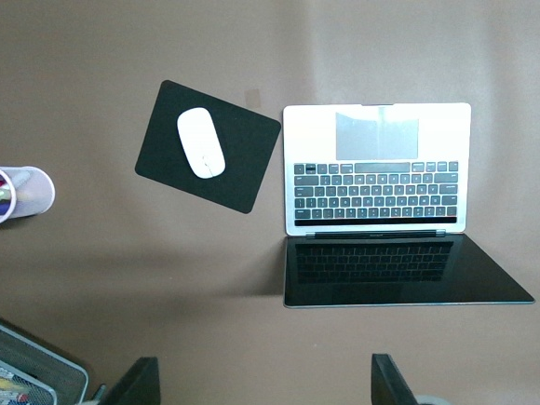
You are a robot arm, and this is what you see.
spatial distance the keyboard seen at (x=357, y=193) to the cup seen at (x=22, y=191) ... 53.8 cm
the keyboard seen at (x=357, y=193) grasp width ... 10.0 cm
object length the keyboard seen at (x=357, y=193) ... 27.1 cm
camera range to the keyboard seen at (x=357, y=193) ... 60.1 cm
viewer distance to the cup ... 56.7 cm
